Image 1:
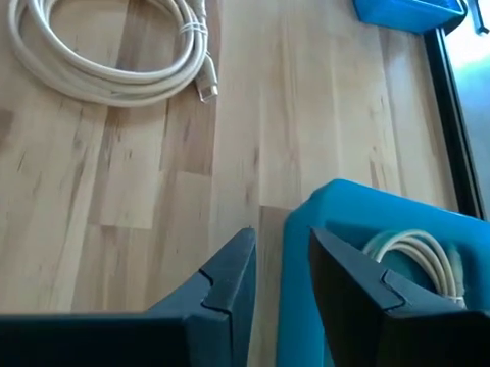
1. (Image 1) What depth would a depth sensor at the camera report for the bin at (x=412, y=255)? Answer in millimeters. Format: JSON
{"answer_mm": 330}
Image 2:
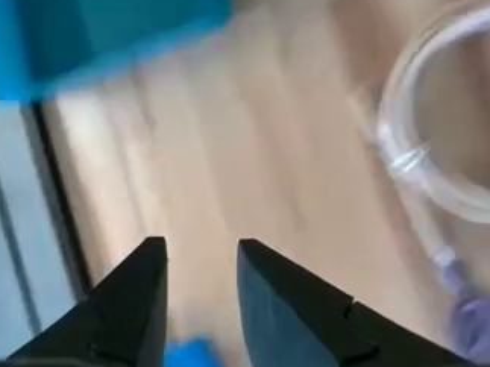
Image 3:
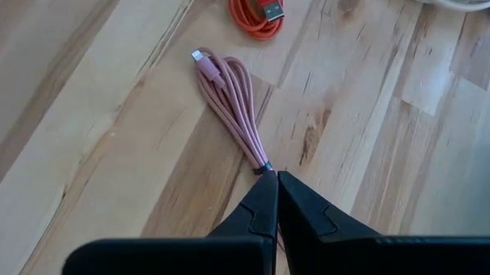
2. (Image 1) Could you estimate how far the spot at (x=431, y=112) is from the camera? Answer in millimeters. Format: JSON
{"answer_mm": 442}
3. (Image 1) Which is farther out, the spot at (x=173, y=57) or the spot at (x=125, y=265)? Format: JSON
{"answer": "spot at (x=173, y=57)"}
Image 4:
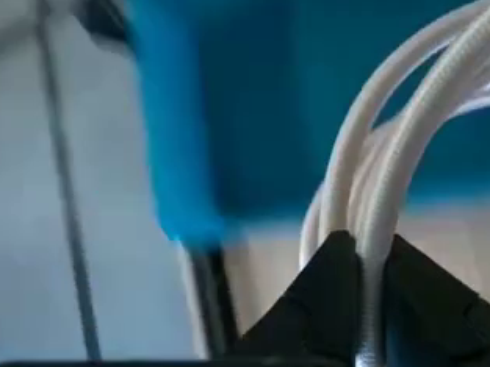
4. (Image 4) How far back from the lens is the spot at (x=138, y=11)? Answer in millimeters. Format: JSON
{"answer_mm": 354}
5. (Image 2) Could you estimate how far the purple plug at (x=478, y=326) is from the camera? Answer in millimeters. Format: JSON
{"answer_mm": 363}
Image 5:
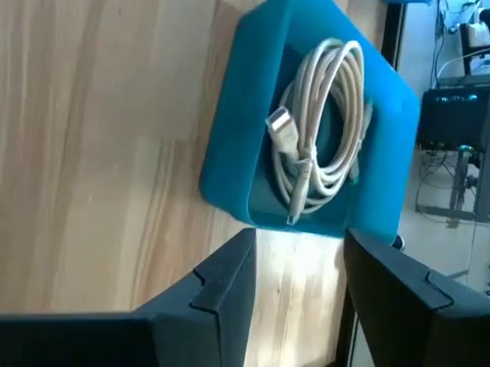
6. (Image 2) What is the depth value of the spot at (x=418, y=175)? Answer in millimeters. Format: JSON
{"answer_mm": 350}
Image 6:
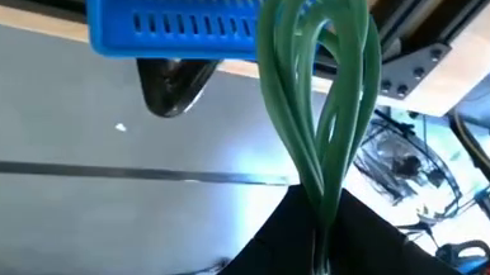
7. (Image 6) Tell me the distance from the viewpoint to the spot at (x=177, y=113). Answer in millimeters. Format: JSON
{"answer_mm": 262}
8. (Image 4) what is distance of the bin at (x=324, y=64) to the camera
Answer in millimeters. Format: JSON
{"answer_mm": 341}
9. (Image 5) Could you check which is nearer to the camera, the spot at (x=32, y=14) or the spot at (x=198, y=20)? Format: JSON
{"answer": "spot at (x=32, y=14)"}
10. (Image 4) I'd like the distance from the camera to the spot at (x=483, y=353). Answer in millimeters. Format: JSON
{"answer_mm": 56}
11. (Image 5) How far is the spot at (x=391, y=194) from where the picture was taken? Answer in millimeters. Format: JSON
{"answer_mm": 396}
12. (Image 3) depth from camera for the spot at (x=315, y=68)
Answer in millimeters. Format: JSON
{"answer_mm": 208}
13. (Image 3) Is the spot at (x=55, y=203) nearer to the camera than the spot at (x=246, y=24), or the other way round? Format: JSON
{"answer": "spot at (x=55, y=203)"}
